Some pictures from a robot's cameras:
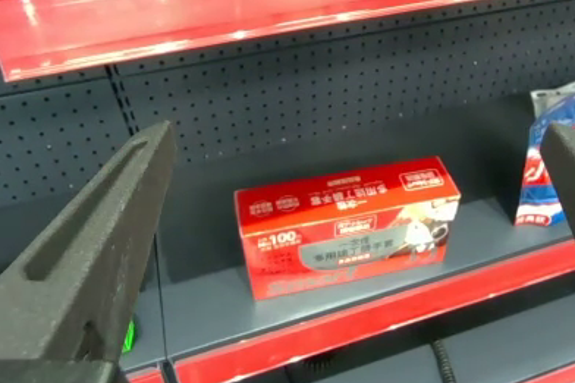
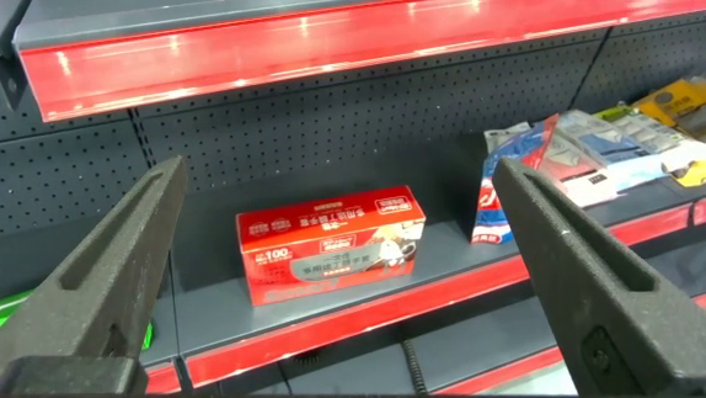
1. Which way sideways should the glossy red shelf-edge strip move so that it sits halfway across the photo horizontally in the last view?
Right.
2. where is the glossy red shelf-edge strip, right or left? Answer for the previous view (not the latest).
Left.
